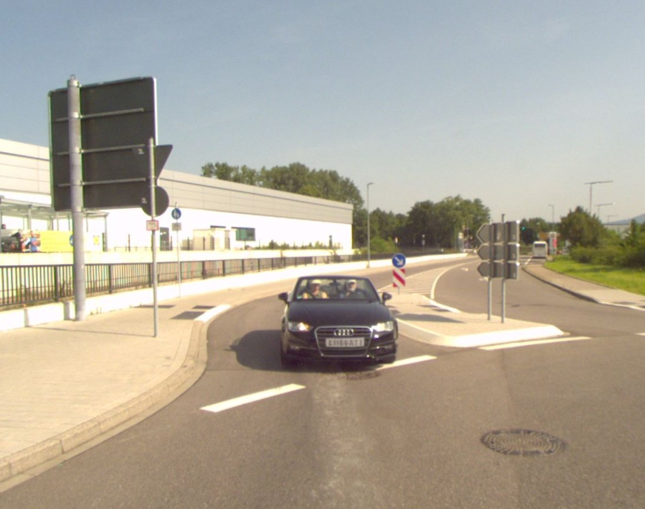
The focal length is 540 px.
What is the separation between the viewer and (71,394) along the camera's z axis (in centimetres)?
673

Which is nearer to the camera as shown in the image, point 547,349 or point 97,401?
point 97,401

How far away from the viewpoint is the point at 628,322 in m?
15.2

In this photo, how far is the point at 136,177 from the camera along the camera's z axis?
492 inches

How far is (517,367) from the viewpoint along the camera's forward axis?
8.58 metres

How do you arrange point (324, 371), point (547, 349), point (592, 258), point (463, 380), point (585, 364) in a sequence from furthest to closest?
point (592, 258)
point (547, 349)
point (585, 364)
point (324, 371)
point (463, 380)

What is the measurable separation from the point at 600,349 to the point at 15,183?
34.8m

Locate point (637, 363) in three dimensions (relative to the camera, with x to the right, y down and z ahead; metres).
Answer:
(5.35, 1.85, 8.77)

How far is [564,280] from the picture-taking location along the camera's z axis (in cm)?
3342

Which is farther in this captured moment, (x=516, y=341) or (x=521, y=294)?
(x=521, y=294)

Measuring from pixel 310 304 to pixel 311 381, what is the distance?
223 centimetres

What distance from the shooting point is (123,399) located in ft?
21.2

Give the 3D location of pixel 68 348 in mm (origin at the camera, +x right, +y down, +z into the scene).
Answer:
(-4527, 1704, 9901)

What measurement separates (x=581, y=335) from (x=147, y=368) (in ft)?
31.9

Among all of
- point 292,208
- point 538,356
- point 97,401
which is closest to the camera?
point 97,401

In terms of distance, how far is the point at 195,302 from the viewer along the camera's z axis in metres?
18.9

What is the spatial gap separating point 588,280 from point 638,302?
11976 millimetres

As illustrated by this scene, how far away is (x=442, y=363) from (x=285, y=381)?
2882 mm

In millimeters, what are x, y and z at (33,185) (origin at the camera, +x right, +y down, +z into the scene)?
(-18050, -4327, 35147)

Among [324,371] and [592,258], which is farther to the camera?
[592,258]

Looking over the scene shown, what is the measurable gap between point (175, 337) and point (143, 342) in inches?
30.6

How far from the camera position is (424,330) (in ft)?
39.6

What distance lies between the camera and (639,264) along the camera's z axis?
4107 centimetres
